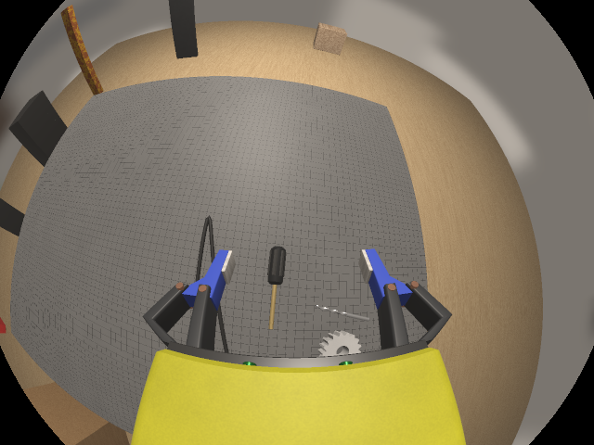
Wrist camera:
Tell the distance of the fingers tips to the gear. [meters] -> It's 0.142 m.
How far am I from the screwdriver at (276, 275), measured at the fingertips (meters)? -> The screwdriver at (276, 275) is 0.098 m away.
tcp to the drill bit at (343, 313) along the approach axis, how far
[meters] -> 0.034 m.
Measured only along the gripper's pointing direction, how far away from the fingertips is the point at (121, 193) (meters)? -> About 0.123 m.
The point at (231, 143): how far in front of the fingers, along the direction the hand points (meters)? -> Estimated 0.220 m.
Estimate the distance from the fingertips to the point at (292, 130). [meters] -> That's about 0.270 m.
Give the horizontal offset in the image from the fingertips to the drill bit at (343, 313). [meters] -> Close to 0.058 m right.
